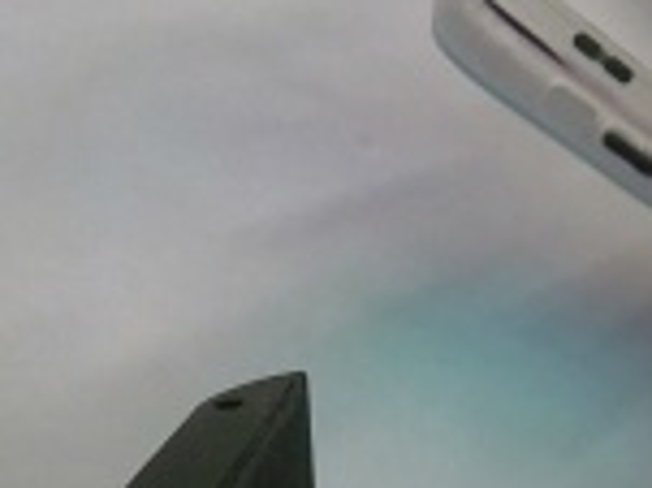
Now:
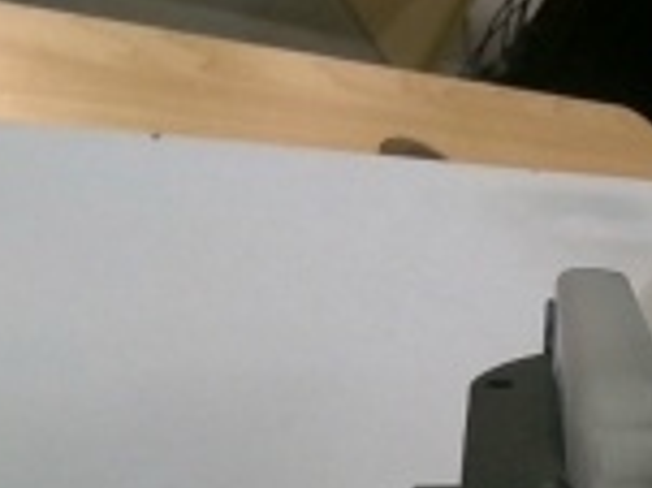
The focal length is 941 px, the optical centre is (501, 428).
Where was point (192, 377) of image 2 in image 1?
out of view
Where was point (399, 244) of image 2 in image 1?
out of view
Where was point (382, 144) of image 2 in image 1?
out of view
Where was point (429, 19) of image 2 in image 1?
out of view
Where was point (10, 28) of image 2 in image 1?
out of view
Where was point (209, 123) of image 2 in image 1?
out of view
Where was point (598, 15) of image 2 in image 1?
out of view
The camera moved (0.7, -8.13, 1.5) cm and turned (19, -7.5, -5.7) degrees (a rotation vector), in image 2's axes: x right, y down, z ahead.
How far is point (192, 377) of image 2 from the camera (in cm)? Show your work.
Same point in image 1: out of view, so can't triangulate
Estimated depth ≈ 27.9 cm
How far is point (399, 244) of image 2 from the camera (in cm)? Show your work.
Same point in image 1: out of view, so can't triangulate
Estimated depth ≈ 37.7 cm
